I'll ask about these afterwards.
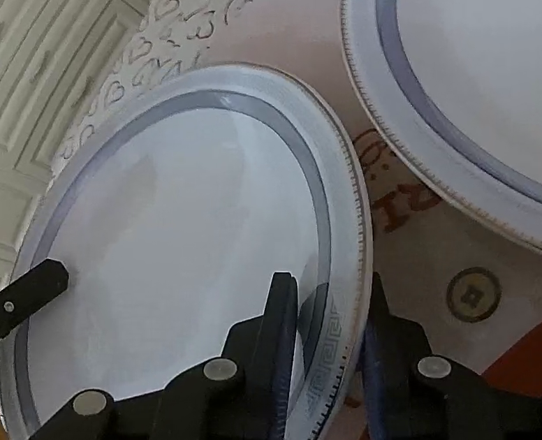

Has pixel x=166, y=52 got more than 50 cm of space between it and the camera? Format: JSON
{"value": true}
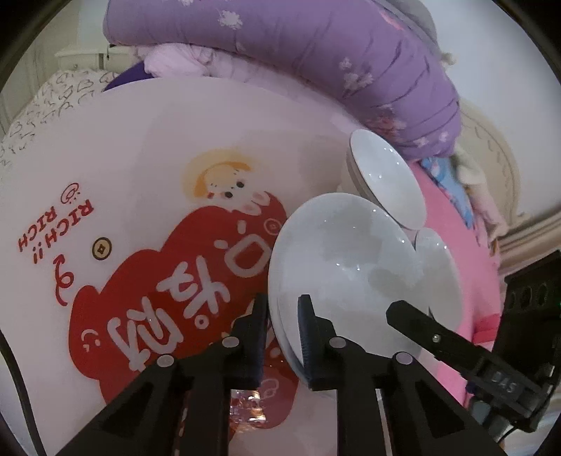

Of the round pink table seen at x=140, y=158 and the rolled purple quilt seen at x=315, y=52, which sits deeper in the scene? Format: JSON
{"value": "rolled purple quilt"}
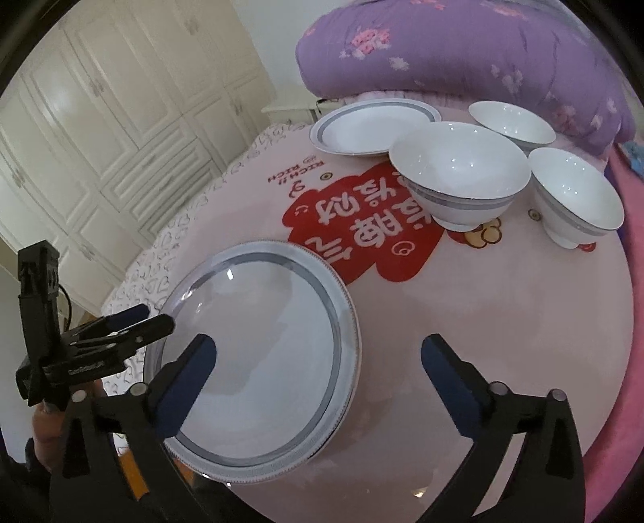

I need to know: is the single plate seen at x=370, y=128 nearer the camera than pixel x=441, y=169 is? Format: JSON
{"value": false}
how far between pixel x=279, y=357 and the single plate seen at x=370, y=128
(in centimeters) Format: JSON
{"value_cm": 36.0}
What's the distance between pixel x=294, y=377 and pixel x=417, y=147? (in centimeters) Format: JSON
{"value_cm": 22.5}
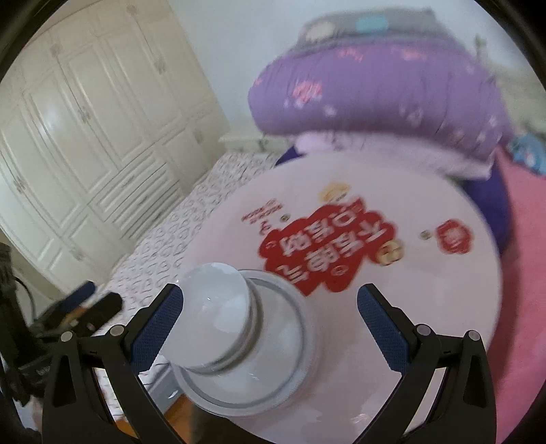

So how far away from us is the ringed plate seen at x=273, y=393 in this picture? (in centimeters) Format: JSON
{"value_cm": 18.8}
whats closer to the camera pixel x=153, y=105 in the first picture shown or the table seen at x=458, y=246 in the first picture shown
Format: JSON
{"value": "table seen at x=458, y=246 in the first picture shown"}
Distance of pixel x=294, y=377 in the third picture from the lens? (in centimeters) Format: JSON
{"value_cm": 16.8}
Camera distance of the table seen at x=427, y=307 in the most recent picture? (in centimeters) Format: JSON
{"value_cm": 19.9}
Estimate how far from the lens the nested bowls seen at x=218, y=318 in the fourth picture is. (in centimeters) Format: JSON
{"value_cm": 17.6}
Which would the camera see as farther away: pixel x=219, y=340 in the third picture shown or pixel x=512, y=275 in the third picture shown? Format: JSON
{"value": "pixel x=219, y=340 in the third picture shown"}
